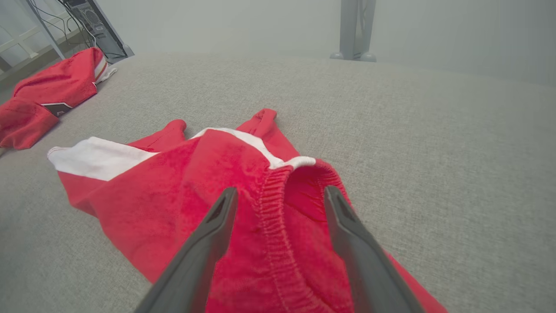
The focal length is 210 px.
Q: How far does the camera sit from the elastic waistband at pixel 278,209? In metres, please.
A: Approx. 0.107m
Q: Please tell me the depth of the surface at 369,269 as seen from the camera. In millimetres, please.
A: Approx. 66mm
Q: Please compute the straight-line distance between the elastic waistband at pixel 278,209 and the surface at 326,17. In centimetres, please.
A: Approx. 57.3cm
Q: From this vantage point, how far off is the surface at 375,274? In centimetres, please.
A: Approx. 6.4cm
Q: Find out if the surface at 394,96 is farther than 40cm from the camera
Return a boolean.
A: False
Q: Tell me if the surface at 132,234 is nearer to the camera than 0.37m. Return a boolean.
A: True
